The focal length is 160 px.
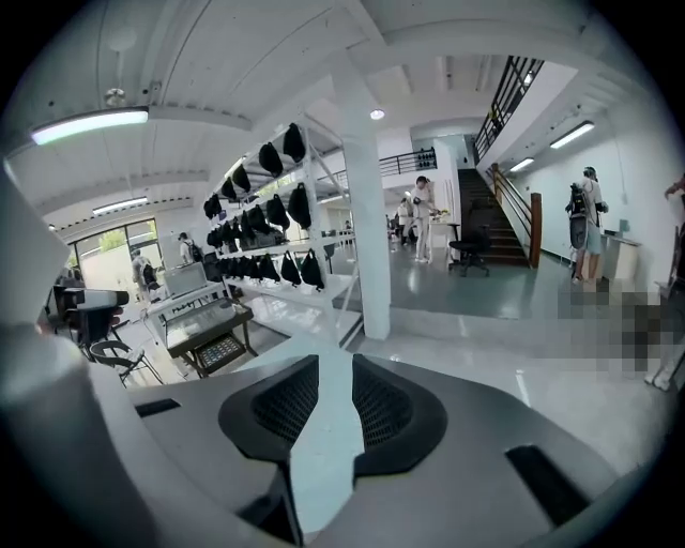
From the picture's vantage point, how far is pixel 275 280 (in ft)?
4.364

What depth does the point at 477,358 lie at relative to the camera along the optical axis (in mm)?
1007

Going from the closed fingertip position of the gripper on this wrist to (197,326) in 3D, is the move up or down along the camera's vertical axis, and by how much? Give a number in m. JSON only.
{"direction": "down", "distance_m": 0.276}

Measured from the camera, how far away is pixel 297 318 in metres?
1.897

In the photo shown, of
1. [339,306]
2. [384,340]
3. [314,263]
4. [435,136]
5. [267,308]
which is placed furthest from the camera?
[435,136]

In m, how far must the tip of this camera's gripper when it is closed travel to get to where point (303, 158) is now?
1.099

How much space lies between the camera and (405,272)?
8.324ft

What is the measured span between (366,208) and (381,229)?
0.222m

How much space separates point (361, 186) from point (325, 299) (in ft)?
3.064

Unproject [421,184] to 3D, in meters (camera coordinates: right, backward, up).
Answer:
(1.501, -2.581, 1.686)

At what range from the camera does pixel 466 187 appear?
13.452ft

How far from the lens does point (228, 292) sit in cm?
213.7

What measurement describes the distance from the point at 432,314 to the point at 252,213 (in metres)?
1.779

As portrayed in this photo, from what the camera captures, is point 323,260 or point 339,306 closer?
point 323,260

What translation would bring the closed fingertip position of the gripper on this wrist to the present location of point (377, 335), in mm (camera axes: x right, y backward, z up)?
(379, -1431, -540)

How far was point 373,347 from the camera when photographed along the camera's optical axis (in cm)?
144.3

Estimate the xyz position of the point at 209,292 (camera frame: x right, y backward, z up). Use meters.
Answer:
(-1.371, -1.434, -0.177)

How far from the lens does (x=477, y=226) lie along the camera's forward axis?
6.452 feet

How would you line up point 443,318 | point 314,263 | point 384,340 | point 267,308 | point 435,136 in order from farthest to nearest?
point 435,136, point 267,308, point 384,340, point 443,318, point 314,263

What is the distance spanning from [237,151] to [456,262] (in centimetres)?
408.4

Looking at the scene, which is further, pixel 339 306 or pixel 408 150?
pixel 408 150

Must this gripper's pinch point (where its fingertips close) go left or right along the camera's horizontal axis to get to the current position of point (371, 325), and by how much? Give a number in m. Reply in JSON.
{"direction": "right", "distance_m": 0.321}

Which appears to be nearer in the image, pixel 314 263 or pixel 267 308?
pixel 314 263

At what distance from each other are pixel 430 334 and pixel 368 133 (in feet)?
6.170

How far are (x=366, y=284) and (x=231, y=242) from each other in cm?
153.1

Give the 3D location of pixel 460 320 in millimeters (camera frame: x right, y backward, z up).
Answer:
(1064, -1209, -393)

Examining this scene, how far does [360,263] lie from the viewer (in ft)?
4.655
